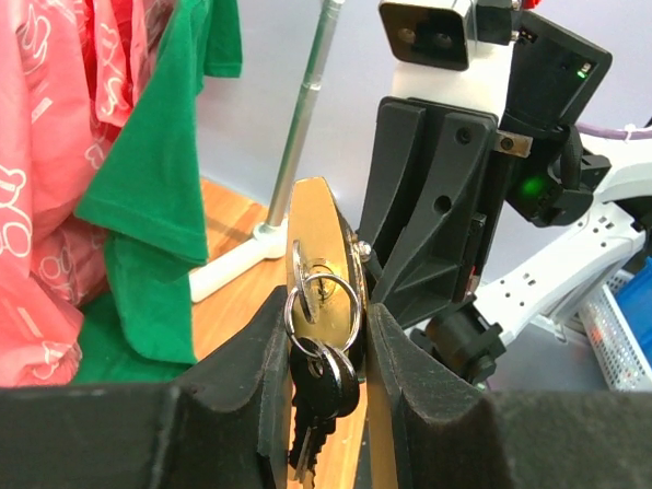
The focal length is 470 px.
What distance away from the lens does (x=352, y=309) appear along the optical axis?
0.132m

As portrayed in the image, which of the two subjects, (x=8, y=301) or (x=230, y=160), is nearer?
(x=8, y=301)

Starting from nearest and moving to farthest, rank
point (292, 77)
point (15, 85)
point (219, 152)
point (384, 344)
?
point (384, 344) < point (15, 85) < point (292, 77) < point (219, 152)

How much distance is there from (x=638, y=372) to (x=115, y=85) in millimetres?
773

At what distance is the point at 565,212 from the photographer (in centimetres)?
33.1

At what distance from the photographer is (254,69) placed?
0.762 m

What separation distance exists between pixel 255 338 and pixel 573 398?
0.080 meters

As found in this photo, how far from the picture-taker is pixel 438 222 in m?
0.214

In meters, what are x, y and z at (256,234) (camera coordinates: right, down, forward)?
(-0.102, -0.014, 0.702)

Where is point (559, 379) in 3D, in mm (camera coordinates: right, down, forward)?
(377, 217, 744)

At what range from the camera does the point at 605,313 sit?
31.59 inches

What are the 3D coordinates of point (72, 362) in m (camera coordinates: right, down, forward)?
(-0.242, 0.113, 0.454)

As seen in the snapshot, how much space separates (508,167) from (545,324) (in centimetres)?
71.0

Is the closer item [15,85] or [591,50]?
[591,50]

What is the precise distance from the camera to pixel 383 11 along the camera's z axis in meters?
0.215

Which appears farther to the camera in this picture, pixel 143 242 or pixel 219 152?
pixel 219 152

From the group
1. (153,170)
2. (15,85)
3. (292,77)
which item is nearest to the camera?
(15,85)

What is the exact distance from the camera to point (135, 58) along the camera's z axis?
352 millimetres

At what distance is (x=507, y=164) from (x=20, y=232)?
0.302m

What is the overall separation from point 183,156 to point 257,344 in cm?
25.9

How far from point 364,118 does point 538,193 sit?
1.576 feet

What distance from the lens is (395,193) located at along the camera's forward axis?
8.86 inches

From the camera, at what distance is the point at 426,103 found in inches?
9.01
